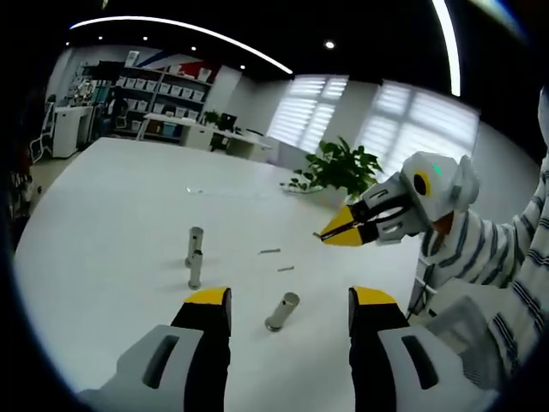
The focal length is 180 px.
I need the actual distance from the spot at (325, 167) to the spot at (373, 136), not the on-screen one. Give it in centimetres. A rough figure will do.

~205 centimetres.

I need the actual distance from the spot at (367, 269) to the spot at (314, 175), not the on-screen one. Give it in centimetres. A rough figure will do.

~55 centimetres.

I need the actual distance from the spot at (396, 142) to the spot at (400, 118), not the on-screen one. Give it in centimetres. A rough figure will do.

~40 centimetres.

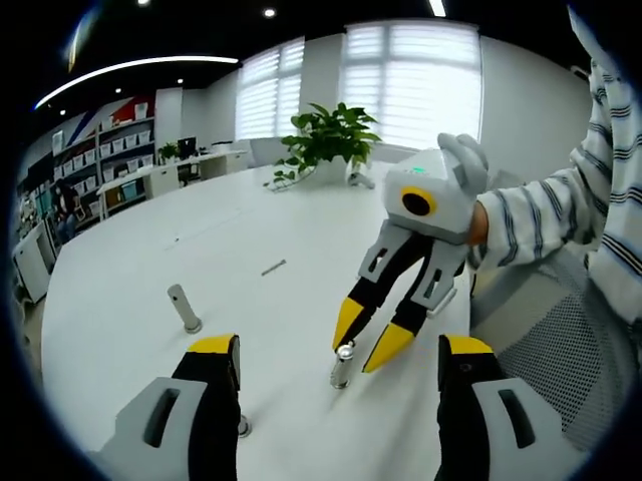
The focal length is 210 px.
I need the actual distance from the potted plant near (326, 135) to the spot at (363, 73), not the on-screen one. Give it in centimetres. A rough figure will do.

~215 centimetres.

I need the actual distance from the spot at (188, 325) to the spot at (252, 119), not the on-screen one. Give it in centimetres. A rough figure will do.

~400 centimetres.

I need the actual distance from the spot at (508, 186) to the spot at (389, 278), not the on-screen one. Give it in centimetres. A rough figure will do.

~127 centimetres.

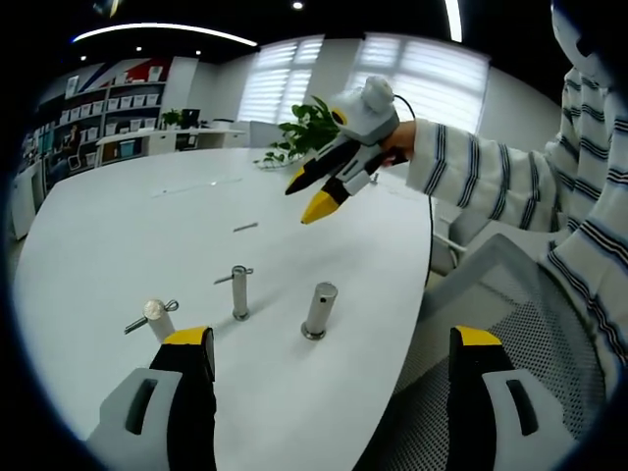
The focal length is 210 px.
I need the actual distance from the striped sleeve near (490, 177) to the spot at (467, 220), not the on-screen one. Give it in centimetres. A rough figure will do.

~121 centimetres.

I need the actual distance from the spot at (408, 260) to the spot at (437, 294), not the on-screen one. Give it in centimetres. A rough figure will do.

~11 centimetres.

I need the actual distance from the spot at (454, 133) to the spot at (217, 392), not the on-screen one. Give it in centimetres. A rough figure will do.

~38 centimetres.

